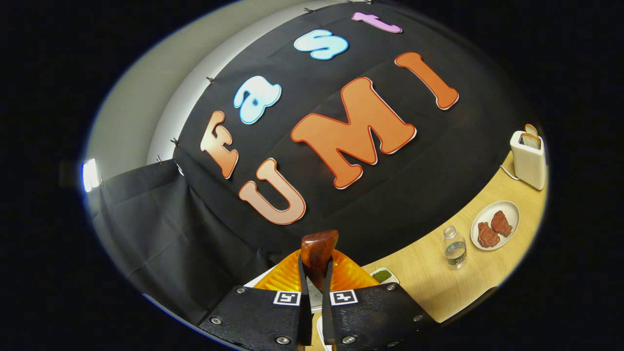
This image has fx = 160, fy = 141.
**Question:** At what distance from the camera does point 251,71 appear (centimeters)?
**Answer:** around 51 centimetres

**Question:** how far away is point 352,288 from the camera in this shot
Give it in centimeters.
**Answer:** around 7 centimetres

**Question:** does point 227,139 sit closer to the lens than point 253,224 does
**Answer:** yes

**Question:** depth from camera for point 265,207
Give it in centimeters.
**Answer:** around 69 centimetres

